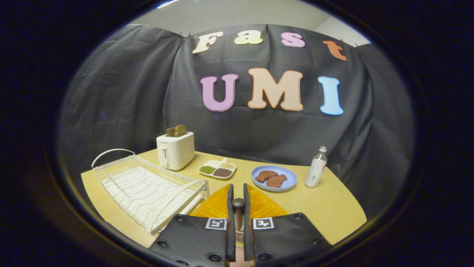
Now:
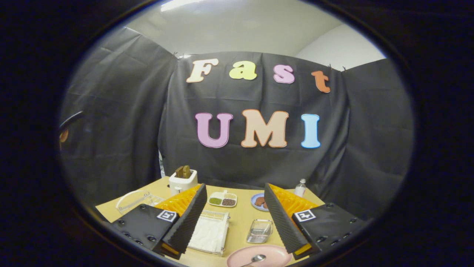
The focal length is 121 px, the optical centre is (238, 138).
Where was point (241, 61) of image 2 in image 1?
[245, 31]
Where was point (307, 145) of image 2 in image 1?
[327, 111]
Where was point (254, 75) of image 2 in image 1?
[260, 39]
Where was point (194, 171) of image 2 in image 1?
[190, 133]
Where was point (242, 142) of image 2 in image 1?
[249, 102]
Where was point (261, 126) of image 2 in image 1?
[271, 85]
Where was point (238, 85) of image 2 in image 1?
[244, 49]
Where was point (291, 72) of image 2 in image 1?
[300, 38]
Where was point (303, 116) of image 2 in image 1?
[320, 79]
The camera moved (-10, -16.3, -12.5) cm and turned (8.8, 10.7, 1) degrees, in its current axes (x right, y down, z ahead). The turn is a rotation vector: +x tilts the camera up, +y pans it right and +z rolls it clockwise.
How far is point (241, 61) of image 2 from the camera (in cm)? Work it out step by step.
Match in image 1: (245, 31)
Lens distortion: too large to triangulate
Depth by eye ~ 87.5 cm
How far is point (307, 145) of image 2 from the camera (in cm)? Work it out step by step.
Match in image 1: (327, 111)
Lens distortion: too large to triangulate
Depth by eye ~ 84.0 cm
